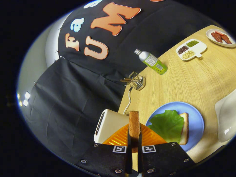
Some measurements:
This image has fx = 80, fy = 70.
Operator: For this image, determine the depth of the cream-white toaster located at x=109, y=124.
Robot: It's roughly 330 millimeters from the lens.
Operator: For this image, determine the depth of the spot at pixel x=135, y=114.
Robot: It's roughly 127 millimeters from the lens.
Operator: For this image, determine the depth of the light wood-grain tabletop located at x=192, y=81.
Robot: It's roughly 185 millimeters from the lens.
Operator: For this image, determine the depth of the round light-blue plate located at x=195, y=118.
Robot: It's roughly 112 millimeters from the lens.
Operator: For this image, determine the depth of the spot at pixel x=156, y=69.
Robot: It's roughly 355 millimeters from the lens.
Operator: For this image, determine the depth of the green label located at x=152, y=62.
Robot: It's roughly 329 millimeters from the lens.
